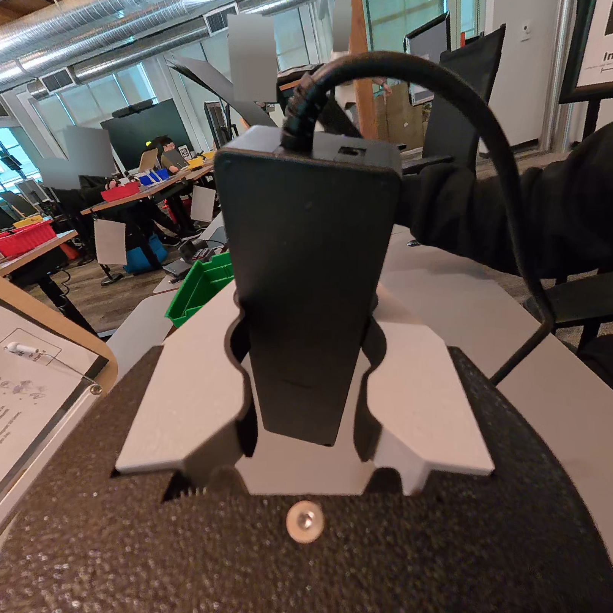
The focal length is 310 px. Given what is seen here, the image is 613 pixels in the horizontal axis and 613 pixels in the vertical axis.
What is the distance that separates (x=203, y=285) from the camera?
0.613m

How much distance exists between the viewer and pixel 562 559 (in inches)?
1.90

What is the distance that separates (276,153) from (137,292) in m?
3.355

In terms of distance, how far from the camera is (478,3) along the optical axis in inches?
151.31

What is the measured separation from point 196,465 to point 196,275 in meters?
0.578

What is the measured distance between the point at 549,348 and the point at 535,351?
1.5 cm

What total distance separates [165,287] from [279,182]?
2.841ft

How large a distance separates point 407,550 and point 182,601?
0.108 ft

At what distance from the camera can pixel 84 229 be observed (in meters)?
3.232

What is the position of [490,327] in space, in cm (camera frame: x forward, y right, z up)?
(40.1, 24.1, -2.8)

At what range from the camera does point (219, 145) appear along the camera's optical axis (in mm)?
2120

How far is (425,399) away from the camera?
2.98 inches

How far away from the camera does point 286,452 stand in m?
0.331

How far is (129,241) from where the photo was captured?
3338mm

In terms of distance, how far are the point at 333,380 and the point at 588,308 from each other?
48.9cm

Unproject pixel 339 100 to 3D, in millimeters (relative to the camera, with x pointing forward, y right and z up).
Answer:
(3433, 350, 2284)

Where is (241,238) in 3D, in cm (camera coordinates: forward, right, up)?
(9.4, -2.0, 2.1)

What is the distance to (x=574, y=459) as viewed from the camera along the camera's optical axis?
9.98 inches
